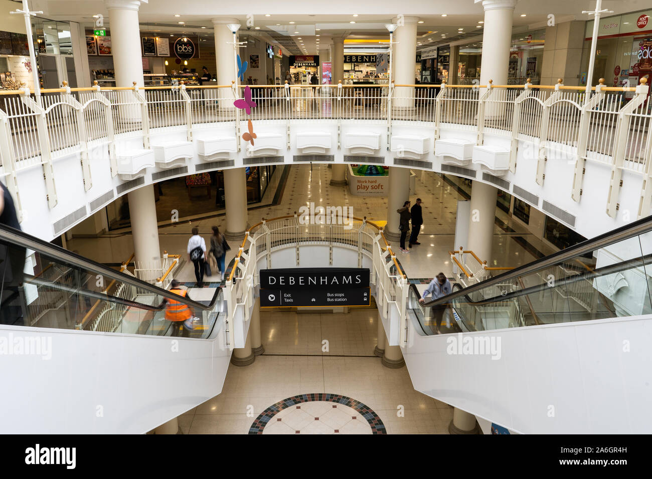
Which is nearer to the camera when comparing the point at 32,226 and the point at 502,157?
the point at 32,226

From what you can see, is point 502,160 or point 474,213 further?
point 474,213

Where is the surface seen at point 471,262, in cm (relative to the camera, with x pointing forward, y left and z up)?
(1195, -348, -56)

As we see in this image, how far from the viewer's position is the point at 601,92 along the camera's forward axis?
630cm

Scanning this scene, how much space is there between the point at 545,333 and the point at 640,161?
2.94 metres

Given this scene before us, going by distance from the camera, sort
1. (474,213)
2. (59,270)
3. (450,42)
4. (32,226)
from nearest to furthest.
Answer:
(59,270) → (32,226) → (474,213) → (450,42)

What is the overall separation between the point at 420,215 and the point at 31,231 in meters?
9.55

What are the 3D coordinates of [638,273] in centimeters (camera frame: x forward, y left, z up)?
(323, -202, -22)

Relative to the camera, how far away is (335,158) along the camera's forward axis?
12297 mm

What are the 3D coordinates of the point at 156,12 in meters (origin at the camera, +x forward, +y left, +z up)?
(12.25, 4.18, 5.60)

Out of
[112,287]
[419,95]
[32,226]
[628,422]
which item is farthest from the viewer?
[419,95]

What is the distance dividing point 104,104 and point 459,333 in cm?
687

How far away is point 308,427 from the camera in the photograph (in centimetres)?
1090

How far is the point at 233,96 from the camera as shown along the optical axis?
11438 mm

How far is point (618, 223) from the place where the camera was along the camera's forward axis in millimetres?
5922

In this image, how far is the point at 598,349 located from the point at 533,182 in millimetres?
5701

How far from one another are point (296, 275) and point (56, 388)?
29.6ft

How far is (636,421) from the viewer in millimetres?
2848

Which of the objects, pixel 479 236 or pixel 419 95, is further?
pixel 419 95

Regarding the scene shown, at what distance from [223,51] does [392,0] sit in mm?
4511

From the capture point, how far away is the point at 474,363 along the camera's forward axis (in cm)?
571

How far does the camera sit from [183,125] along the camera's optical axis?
1108cm

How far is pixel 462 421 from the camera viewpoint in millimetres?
10984
